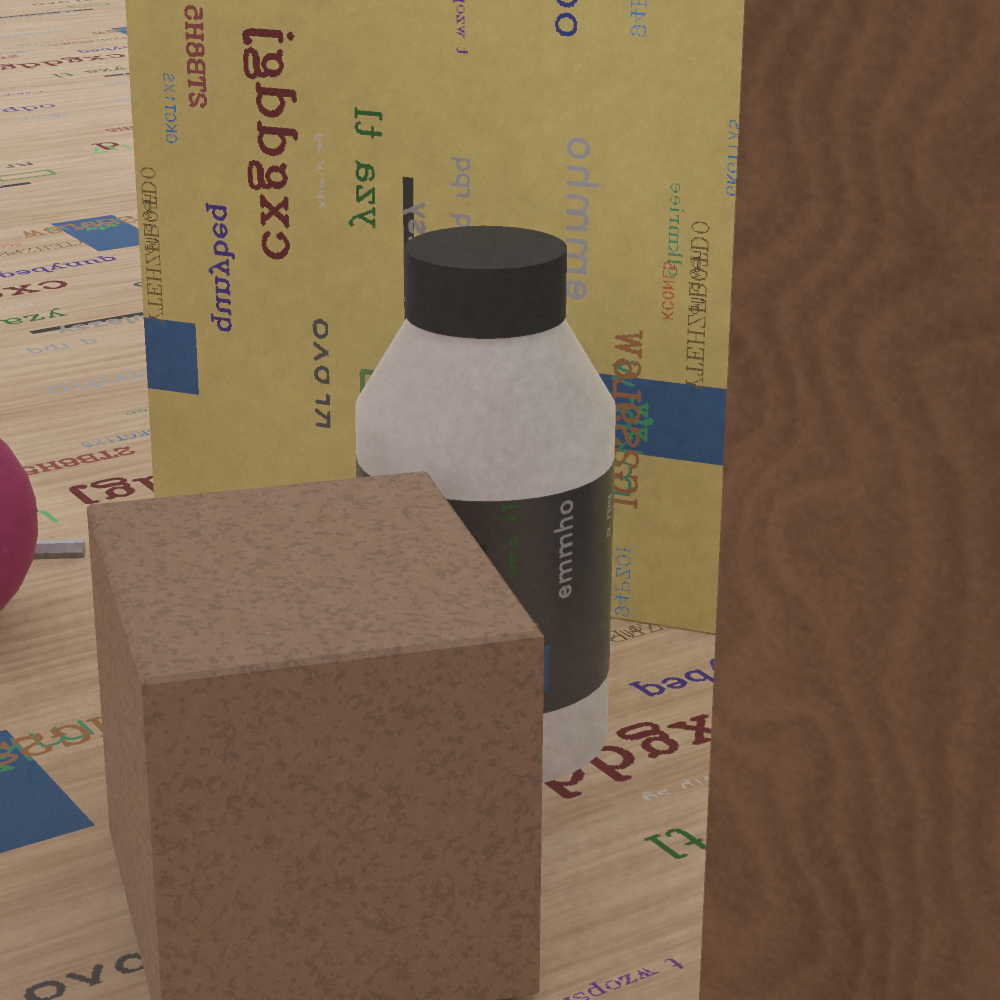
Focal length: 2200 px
Compared with the point at (854,539), is the point at (338,671) farther from the camera?
1. No
2. Yes
2. Yes
Depth to the point at (548,842), please.
1. 403 mm
2. 182 mm
3. 270 mm
4. 122 mm
1. 403 mm
How far off is the box seen at (319,744) from whoever took this picture?
1. 708 mm
2. 330 mm
3. 71 mm
4. 153 mm
2. 330 mm
Identify whichever of the point at (995,512) and the point at (730,961) lies farther from the camera.
1. the point at (730,961)
2. the point at (995,512)
1. the point at (730,961)
